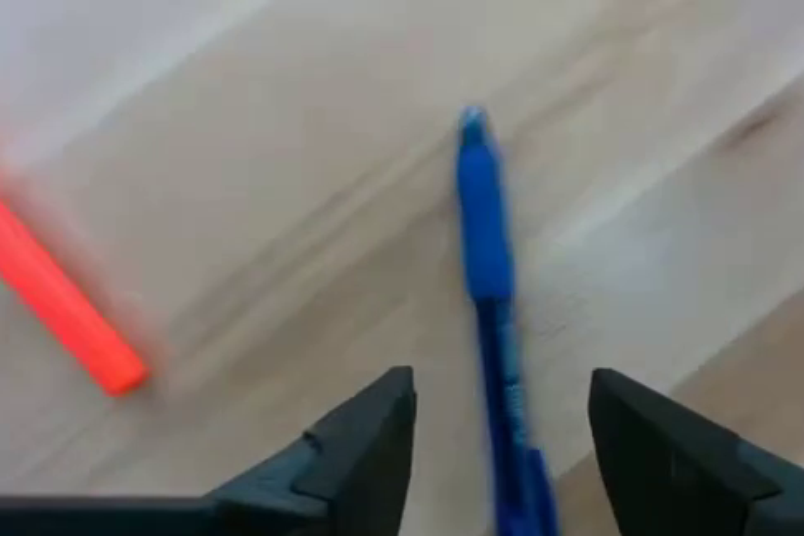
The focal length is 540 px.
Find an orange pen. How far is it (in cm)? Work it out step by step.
Pixel: (30, 248)
Edges: (4, 280), (44, 245)
Size in pixels = √((44 - 4)² + (280 - 245)²) = 53 px
Physical size ≈ 1.1 cm
Distance from the camera = focal length × physical size / size in pixels = 540 × 1.1 / 53 = 11.2 cm
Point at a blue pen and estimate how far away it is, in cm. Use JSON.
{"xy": [493, 298], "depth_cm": 12.8}
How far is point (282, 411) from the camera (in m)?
0.13
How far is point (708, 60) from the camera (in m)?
0.13
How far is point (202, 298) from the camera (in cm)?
12.6
